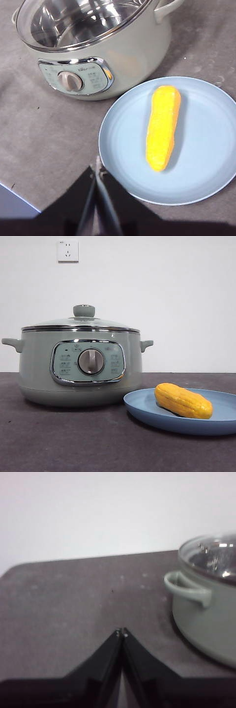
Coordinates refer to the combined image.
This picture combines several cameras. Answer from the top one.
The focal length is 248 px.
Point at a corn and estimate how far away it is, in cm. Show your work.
Pixel: (162, 127)
Opposite edges: (147, 126), (175, 130)
Span in the image = √((175 − 147)² + (130 − 126)²) = 28 px
Real span ≈ 3.9 cm
Depth = focal length × real span / span in the image = 248 × 3.9 / 28 = 34.5 cm
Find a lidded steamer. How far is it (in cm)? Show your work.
Pixel: (136, 52)
Opposite edges: (26, 45), (168, 45)
Span in the image = 168 − 26 = 142 px
Real span ≈ 22.6 cm
Depth = focal length × real span / span in the image = 248 × 22.6 / 142 = 39.5 cm
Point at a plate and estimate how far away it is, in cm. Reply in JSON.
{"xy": [213, 157], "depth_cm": 33.0}
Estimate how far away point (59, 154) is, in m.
0.421
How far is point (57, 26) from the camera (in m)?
0.487
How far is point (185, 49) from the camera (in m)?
0.445
